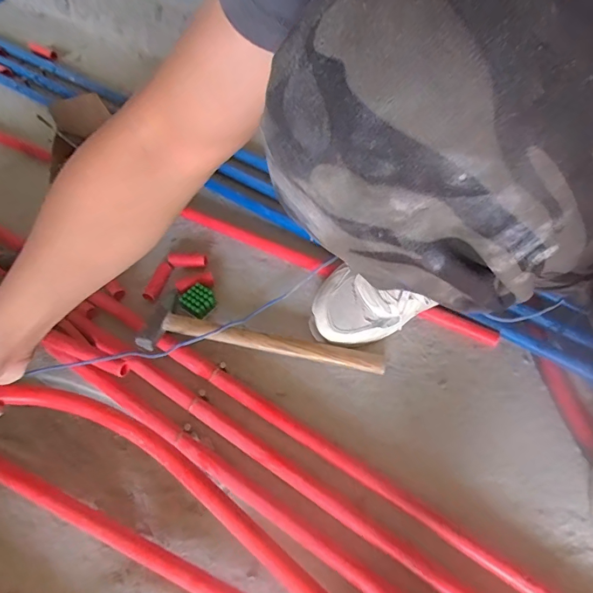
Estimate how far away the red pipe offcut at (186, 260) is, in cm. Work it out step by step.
Edge pixels: (166, 260), (207, 261)
Physical size: about 6.1 cm
Size in the image = sqrt((207 - 166)^2 + (261 - 260)^2) = 41 px
Focal length: about 420 px
Depth = focal length * physical size / size in the image = 420 * 6.1 / 41 = 62.5 cm
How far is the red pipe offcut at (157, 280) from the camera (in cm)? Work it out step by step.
Edge pixels: (167, 261), (146, 299)
Physical size: about 6.3 cm
Size in the image = sqrt((167 - 146)^2 + (299 - 261)^2) = 43 px
Depth = focal length * physical size / size in the image = 420 * 6.3 / 43 = 61.5 cm
